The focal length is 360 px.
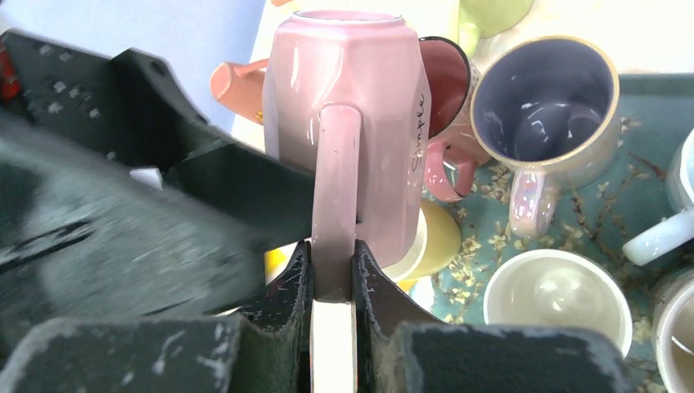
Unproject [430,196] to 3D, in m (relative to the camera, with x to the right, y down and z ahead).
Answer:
(0.091, -0.002, 0.385)

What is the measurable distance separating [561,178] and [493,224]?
102 mm

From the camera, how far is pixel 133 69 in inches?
5.76

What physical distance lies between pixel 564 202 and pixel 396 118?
0.808 ft

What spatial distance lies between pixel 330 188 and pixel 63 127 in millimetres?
96

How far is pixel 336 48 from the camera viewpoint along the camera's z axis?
0.12 meters

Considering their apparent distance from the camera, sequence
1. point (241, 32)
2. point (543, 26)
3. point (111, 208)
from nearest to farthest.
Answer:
point (111, 208)
point (543, 26)
point (241, 32)

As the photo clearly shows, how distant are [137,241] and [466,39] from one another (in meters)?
0.38

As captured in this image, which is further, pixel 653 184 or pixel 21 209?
pixel 653 184

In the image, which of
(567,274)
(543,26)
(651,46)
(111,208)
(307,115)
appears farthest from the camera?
(543,26)

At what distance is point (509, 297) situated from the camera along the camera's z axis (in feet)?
0.84

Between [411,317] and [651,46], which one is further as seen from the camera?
[651,46]

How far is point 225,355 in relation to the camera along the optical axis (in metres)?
0.03

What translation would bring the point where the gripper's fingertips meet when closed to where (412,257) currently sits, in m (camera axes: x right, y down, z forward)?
(0.056, 0.026, 0.133)

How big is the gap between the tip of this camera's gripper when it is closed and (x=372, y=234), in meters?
0.02

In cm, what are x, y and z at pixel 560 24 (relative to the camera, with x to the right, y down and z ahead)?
(20.3, -16.6, 33.4)

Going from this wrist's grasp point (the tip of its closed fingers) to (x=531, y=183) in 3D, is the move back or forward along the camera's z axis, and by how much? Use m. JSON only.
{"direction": "forward", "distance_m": 0.086}

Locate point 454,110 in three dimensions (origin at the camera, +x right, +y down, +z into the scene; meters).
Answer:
(0.080, -0.066, 0.264)

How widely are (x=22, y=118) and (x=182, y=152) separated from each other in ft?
0.16

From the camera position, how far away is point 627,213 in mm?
282

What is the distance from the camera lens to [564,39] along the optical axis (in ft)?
0.72

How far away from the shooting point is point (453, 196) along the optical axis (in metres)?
0.28

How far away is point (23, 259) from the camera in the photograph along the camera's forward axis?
0.07 metres

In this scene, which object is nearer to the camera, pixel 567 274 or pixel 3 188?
pixel 3 188

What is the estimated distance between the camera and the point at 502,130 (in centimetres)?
28.7

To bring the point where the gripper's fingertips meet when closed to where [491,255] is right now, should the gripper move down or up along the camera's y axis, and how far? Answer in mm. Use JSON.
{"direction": "down", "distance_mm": 34}

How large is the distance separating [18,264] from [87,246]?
0.056 ft
